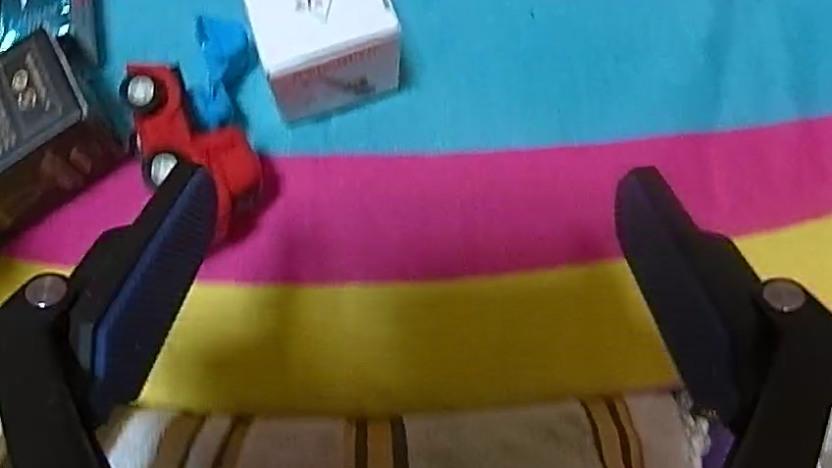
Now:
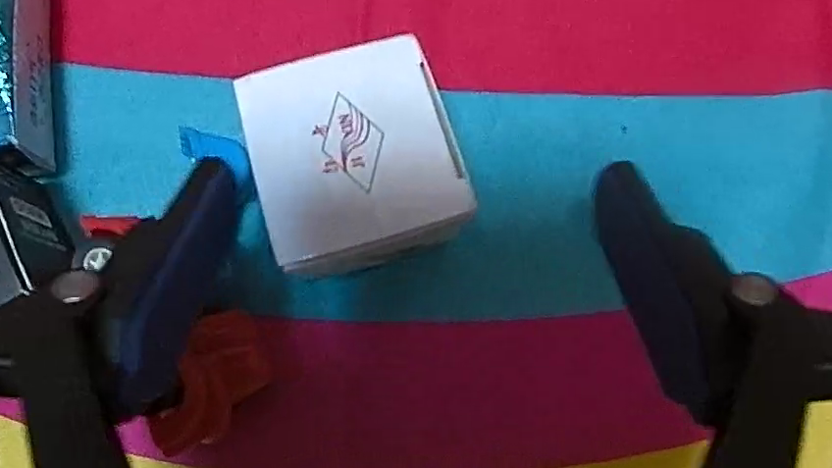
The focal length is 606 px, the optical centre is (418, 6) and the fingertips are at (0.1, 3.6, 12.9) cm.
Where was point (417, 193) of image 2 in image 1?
[360, 18]
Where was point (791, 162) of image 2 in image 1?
[687, 44]
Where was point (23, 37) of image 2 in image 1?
out of view
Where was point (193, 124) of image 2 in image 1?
[207, 14]
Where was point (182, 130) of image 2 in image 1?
[198, 19]
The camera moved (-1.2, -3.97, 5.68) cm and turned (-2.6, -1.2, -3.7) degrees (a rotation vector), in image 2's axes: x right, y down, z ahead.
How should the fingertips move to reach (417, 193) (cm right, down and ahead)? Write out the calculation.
Same point in image 1: (360, 18)
Lens distortion: small
With the camera's turn undone = (360, 18) rotated by (2.6, 1.2, 3.7) degrees = (373, -13)
Disparity in y = -13 - 193 = -206 px
Pixels from centre = -13 - 6 = -19 px
Depth = (focal length · move down - pixels from centre · move ahead) / disparity = (606 · (-3.97) - (-19) · 5.68) / (-206) = (-2405.82 - (-107.92)) / (-206) = -2297.9 / (-206) = 11.2 cm
Right of the camera = (x - centre x) · depth / focal length = (417 - 418) · 11.2 / 606 = 0.0 cm
Down from the camera = (y - centre y) · depth / focal length = (193 - 6) · 11.2 / 606 = 3.5 cm
Offset = (right, down, depth) - fingertips = (0.0, 3.5, 11.2) - (0.1, 3.6, 12.9) = (-0.1, -0.1, -1.7) cm
Would closing now pinch that exact spot? yes
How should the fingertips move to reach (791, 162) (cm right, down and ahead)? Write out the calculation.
Same point in image 1: (687, 44)
Lens distortion: too large to triangulate
Depth ≈ 16.5 cm
Right of the camera ≈ 12.1 cm
Down from the camera ≈ 5.1 cm
Offset = (right, down, depth) - fingertips = (12.1, 5.1, 16.5) - (0.1, 3.6, 12.9) = (12.0, 1.5, 3.6) cm
Would closing now pinch that exact spot? no
